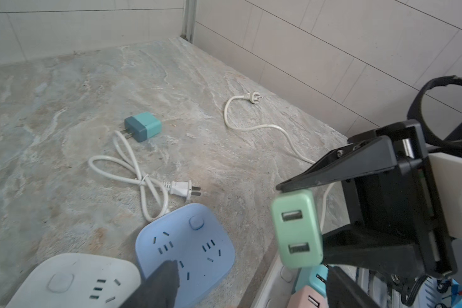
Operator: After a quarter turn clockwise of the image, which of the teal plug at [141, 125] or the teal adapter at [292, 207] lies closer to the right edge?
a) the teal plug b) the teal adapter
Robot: a) the teal plug
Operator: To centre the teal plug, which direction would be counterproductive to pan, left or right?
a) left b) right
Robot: b) right
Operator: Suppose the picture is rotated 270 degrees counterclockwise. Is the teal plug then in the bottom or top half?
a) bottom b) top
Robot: b) top
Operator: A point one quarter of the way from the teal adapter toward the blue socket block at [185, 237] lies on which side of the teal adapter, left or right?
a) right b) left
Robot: b) left
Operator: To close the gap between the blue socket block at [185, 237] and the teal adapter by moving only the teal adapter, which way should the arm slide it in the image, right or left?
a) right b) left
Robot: b) left
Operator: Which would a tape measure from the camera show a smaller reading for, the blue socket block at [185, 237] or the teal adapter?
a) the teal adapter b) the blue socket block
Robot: a) the teal adapter
